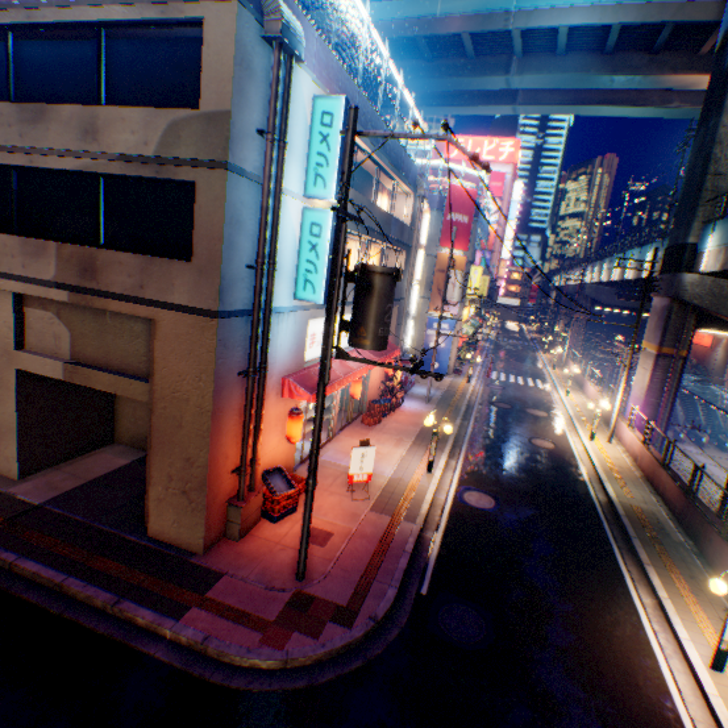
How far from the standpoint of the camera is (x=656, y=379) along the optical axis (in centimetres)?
2370

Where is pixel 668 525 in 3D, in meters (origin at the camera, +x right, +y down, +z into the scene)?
(10.36, 5.49, 14.03)

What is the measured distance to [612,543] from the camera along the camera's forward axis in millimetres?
13046

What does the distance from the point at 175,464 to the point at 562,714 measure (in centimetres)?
925

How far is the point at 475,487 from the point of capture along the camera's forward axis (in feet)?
51.1

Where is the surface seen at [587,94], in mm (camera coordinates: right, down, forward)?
(18867, -22726, 34019)

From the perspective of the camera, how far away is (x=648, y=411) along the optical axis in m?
24.1

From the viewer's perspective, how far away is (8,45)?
984 centimetres

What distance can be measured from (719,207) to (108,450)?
100 feet

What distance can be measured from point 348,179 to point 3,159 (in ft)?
28.7

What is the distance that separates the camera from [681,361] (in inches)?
913

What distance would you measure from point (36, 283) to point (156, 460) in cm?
526

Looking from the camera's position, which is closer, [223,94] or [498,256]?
[223,94]

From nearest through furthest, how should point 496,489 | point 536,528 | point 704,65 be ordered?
point 536,528
point 496,489
point 704,65

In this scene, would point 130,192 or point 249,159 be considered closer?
point 249,159

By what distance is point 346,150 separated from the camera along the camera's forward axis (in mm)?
7827

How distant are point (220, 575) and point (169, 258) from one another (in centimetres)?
713

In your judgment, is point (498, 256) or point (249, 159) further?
point (498, 256)

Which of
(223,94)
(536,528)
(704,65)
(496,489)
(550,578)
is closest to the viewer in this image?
(223,94)

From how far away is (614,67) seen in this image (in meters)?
28.8

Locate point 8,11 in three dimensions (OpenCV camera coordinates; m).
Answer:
(-7.92, -7.90, 9.56)

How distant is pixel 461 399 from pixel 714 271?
14503mm

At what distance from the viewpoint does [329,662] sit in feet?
26.6
